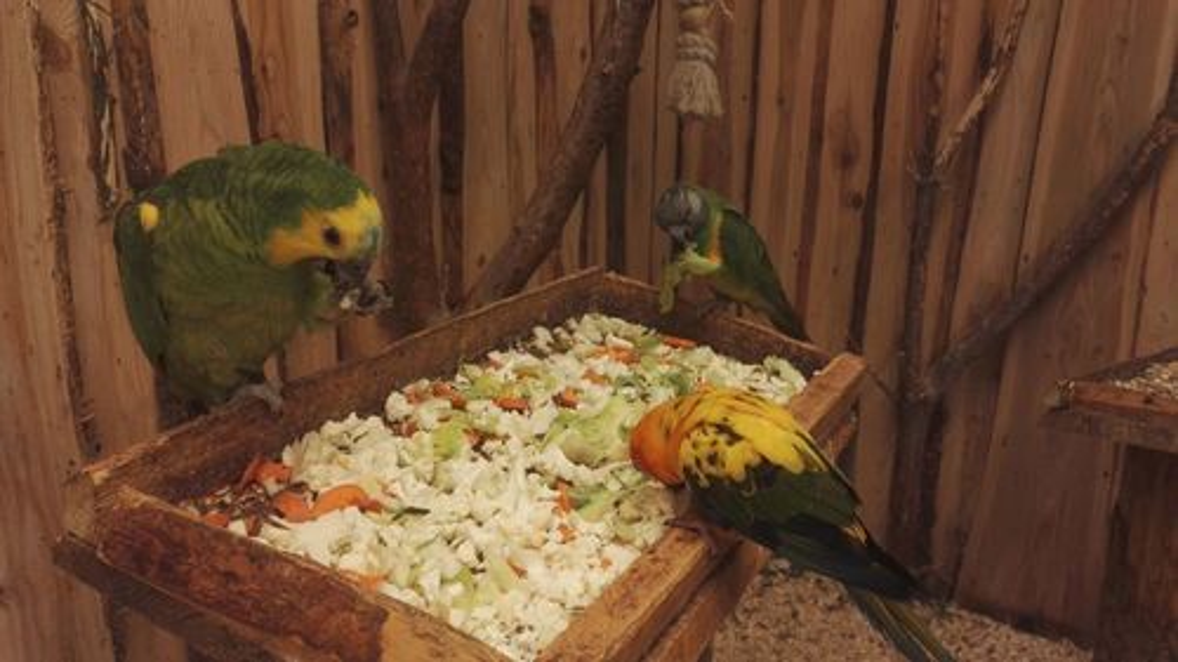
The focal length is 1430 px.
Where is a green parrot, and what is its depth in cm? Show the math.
Pixel: (243, 265)
Endpoints: (140, 345), (356, 177)
Size in the image = √((356 − 140)² + (345 − 177)²) = 274 px
Physical size ≈ 20.0 cm
Depth = focal length × physical size / size in the image = 1430 × 20.0 / 274 = 104.4 cm
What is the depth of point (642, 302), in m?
1.47
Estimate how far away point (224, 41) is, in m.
1.29
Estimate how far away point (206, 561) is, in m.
0.91
